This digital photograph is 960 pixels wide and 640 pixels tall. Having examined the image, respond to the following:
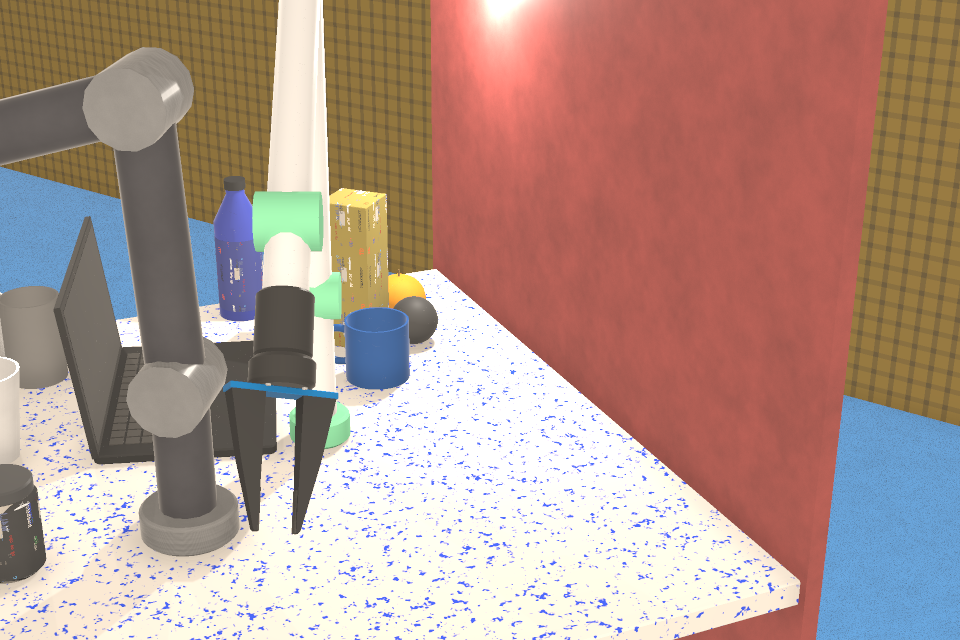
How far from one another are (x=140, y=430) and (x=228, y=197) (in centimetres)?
42.5

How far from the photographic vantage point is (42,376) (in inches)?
75.47

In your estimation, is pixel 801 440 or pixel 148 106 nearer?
pixel 148 106

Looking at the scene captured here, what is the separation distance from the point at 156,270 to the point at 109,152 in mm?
4093

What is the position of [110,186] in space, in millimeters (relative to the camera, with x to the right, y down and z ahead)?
(-1362, -492, 5424)

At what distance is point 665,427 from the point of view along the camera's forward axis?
1.723 metres

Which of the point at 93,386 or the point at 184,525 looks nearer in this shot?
the point at 184,525

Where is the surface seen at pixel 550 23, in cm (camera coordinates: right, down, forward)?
(8.7, -36.8, 182.6)

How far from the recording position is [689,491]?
1.682 meters

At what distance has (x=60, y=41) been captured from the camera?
5.322m

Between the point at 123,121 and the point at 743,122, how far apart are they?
1.986ft

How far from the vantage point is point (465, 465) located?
1736mm

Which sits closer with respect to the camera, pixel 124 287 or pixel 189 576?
pixel 189 576

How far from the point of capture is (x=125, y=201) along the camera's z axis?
1427 millimetres

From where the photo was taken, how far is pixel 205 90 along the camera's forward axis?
16.314 ft

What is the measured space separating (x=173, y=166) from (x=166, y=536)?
395mm

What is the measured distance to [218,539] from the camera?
61.33 inches
